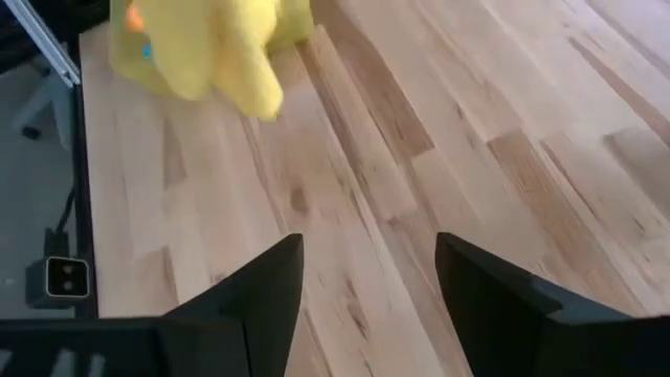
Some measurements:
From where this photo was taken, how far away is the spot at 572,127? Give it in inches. 12.9 inches
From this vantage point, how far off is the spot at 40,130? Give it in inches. 68.2 inches
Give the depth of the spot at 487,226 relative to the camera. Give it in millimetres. 311 millimetres
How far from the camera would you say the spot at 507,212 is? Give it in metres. 0.311 metres
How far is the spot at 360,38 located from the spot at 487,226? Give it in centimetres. 27.3 centimetres
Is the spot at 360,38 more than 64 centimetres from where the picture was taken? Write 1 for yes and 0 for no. 0
